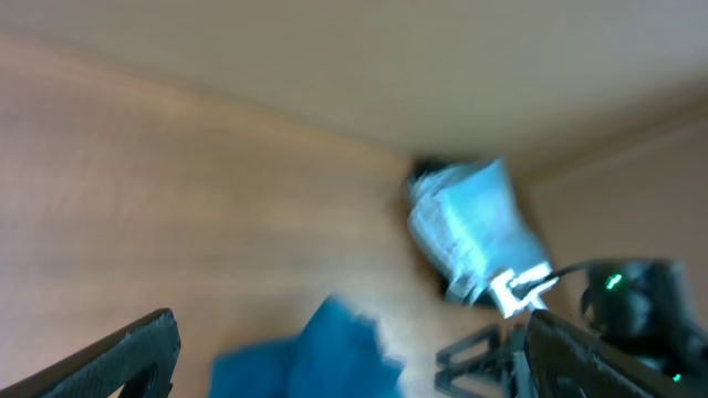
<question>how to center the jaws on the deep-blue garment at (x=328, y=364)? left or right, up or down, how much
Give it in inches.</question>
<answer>Left 0.9 inches; down 8.2 inches.</answer>
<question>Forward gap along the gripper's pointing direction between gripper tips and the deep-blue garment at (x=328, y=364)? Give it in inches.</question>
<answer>Approximately 6.2 inches.</answer>
